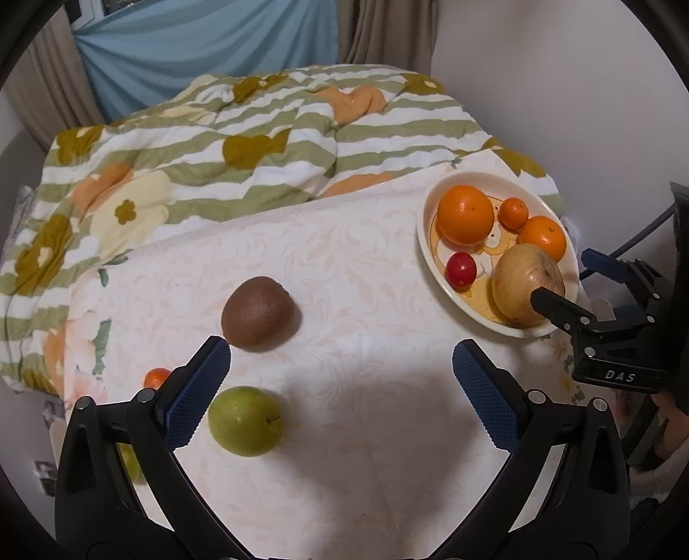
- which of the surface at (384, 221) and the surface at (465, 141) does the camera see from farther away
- the surface at (465, 141)
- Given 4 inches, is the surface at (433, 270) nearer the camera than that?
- no
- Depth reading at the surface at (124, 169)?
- 21.8 inches
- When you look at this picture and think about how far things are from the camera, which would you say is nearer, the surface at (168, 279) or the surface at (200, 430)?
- the surface at (200, 430)
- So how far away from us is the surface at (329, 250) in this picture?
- 10.0 inches
